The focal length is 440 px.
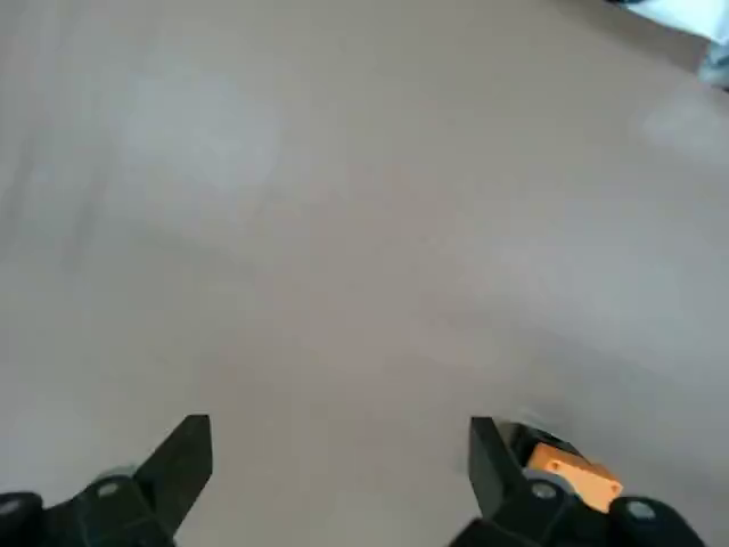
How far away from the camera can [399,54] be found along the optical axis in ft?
1.520

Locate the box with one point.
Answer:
[565,468]

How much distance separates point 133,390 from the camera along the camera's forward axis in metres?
0.515

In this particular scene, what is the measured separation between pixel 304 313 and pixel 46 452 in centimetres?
36.1

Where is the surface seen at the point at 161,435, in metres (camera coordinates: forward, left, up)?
(0.521, 0.244, -0.185)

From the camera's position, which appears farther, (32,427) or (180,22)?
(32,427)

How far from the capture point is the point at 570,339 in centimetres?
49.5

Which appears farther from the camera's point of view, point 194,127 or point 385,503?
point 385,503

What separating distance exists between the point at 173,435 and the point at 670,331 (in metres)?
0.540

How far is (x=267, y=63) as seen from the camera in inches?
18.44

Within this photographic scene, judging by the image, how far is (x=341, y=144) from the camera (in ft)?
1.563

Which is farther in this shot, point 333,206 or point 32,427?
point 32,427

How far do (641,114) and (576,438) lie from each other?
36.4 centimetres

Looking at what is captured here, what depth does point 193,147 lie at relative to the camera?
481 millimetres

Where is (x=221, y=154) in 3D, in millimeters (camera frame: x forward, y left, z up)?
(481, 158, 137)

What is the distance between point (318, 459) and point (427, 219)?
306mm

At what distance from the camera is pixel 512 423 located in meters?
0.509

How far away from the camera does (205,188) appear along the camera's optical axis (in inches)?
19.12
